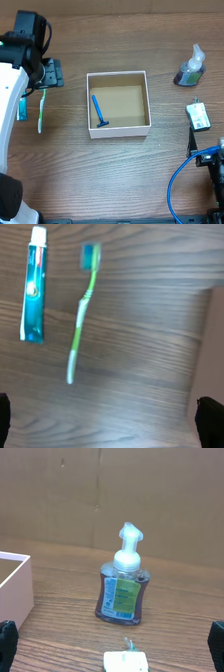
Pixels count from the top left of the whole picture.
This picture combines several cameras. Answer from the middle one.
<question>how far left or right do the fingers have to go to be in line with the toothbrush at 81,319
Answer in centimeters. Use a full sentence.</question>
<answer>Laterally, the toothbrush at 81,319 lies away from the gripper tips by 3.2 centimeters left.</answer>
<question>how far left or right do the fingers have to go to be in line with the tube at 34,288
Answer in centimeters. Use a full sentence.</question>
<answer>Laterally, the tube at 34,288 lies away from the gripper tips by 8.9 centimeters left.</answer>
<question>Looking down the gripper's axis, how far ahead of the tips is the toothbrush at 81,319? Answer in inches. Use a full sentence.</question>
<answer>Ignoring sideways offset, the toothbrush at 81,319 is ahead of the fingertips along the tool axis by 7.9 inches.</answer>
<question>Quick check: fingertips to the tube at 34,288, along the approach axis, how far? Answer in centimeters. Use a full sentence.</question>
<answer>The axial distance from the jaws to the tube at 34,288 is 19.8 centimeters.</answer>
